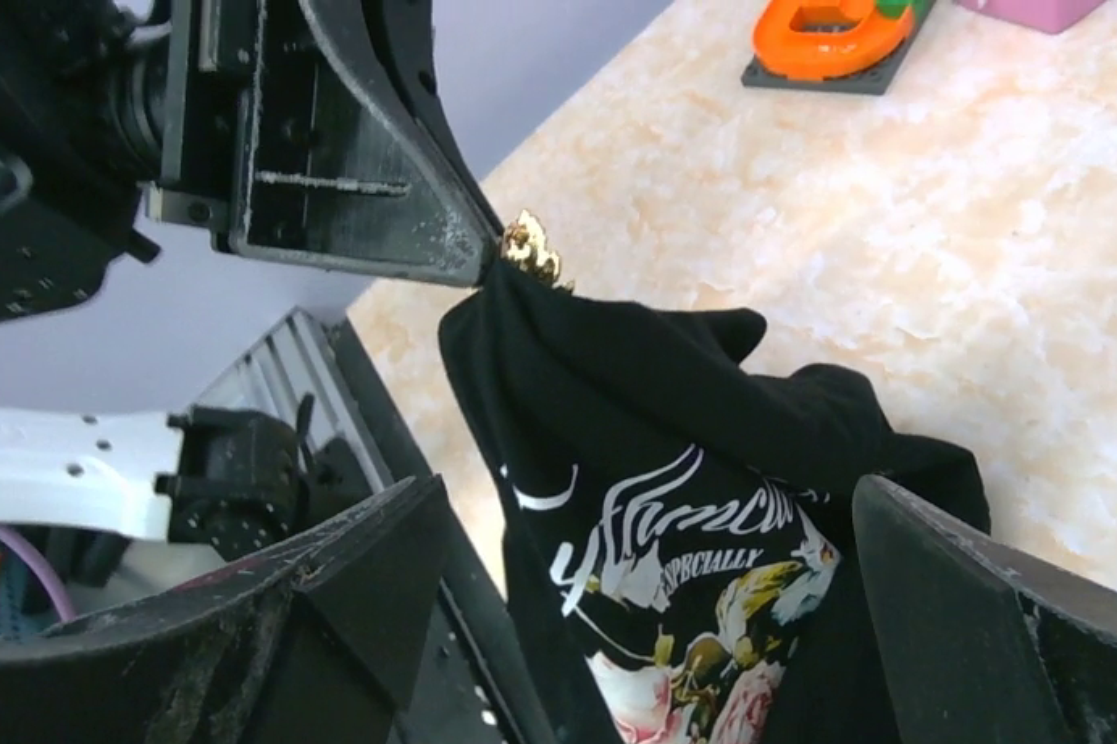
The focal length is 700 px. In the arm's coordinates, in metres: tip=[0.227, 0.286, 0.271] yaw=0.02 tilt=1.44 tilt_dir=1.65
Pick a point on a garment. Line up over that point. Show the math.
Garment: pixel (680, 463)
Where the gripper would land: (843, 675)
Error right in the picture ≈ -0.015 m
Error up in the picture ≈ 0.035 m
Picture right, in the arm's axes = (cos(yaw), sin(yaw)) = (cos(0.02), sin(0.02)) = (1.000, 0.020)
Picture up, in the arm's axes = (-sin(yaw), cos(yaw)) = (-0.020, 1.000)
Move = error right × picture right + error up × picture up = -0.015 × (1.000, 0.020) + 0.035 × (-0.020, 1.000) = (-0.016, 0.035) m
Target = tip + move = (0.227, 0.286) + (-0.016, 0.035) = (0.211, 0.321) m
Distance to move = √((-0.016)² + 0.035²) = 0.038 m
Lined up to begin with (within 0.02 m)? 0.038 ≥ 0.02, so no
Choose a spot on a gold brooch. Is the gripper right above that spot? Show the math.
Gold brooch: pixel (528, 250)
Where the gripper would land: (843, 675)
Error right in the picture ≈ -0.028 m
Error up in the picture ≈ 0.065 m
Picture right, in the arm's axes = (cos(yaw), sin(yaw)) = (cos(0.02), sin(0.02)) = (1.000, 0.020)
Picture up, in the arm's axes = (-sin(yaw), cos(yaw)) = (-0.020, 1.000)
Move = error right × picture right + error up × picture up = -0.028 × (1.000, 0.020) + 0.065 × (-0.020, 1.000) = (-0.029, 0.064) m
Target = tip + move = (0.227, 0.286) + (-0.029, 0.064) = (0.198, 0.350) m
Distance to move = √((-0.029)² + 0.064²) = 0.070 m
Lined up (within 0.02 m)? 0.070 ≥ 0.02, so no
